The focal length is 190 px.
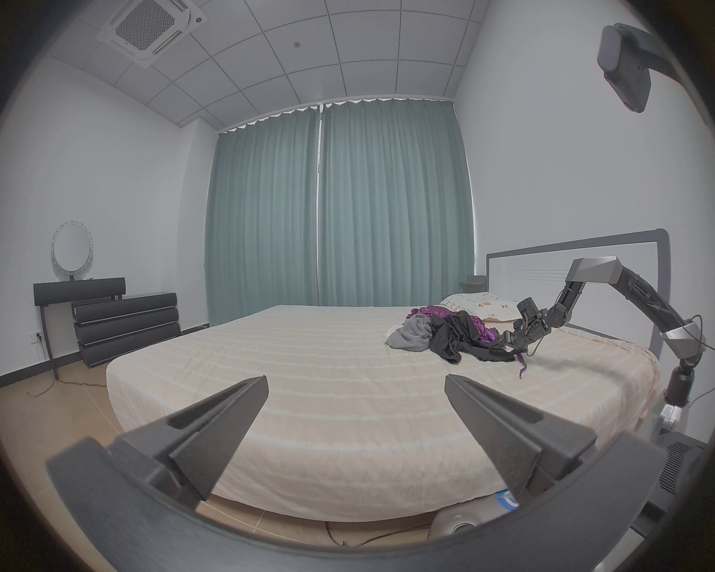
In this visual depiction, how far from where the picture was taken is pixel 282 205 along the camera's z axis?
2027 mm

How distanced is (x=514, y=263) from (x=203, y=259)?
3355 mm

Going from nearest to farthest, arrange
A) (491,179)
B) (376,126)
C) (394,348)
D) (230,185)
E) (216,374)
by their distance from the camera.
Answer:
(216,374) → (394,348) → (491,179) → (376,126) → (230,185)

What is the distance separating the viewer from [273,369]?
0.547 m

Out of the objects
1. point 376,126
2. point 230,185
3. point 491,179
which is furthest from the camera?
point 230,185

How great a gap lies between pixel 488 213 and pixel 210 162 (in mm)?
3513

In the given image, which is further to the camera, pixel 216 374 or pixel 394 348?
pixel 394 348

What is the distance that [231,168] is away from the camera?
81.36 inches

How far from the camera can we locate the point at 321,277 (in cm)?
203.9

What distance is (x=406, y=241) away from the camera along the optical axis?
192.2cm

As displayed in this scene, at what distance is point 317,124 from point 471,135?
5.860ft

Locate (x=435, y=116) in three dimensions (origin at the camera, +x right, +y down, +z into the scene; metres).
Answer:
(0.948, -2.059, 1.759)

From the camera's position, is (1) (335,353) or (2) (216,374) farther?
(1) (335,353)

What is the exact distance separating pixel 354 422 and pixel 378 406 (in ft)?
0.246

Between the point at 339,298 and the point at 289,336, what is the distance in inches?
46.84

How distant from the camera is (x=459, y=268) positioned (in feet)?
6.221

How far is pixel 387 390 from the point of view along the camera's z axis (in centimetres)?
44.8

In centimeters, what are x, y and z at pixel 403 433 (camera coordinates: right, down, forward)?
(8.6, 27.5, 30.0)

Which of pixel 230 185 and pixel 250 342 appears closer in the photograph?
pixel 250 342

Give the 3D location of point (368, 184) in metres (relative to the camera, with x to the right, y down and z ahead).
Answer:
(0.124, -1.083, 1.915)

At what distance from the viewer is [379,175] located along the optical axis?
189.5cm

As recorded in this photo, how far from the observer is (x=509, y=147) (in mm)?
1021

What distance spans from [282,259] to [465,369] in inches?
79.76
